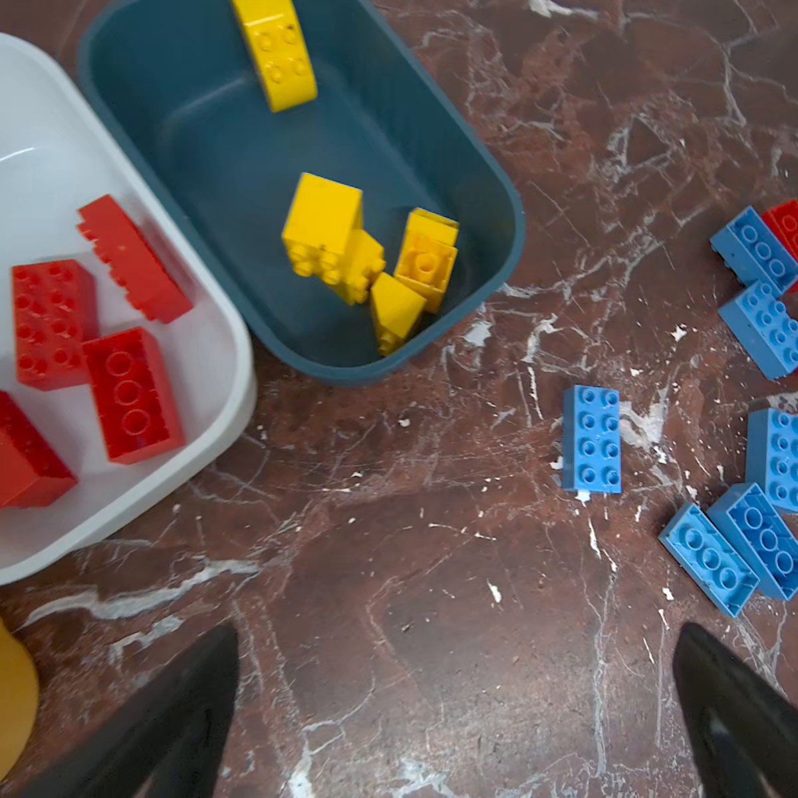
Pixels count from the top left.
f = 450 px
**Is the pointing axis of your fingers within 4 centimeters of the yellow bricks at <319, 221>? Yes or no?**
no

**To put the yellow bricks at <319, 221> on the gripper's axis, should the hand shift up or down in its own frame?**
Shift up.

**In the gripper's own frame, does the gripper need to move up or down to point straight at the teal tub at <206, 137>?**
Go up.

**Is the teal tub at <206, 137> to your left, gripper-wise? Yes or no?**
yes

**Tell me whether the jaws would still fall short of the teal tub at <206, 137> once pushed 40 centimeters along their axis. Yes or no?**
no

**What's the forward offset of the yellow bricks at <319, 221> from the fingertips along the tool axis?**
19.0 centimeters ahead.

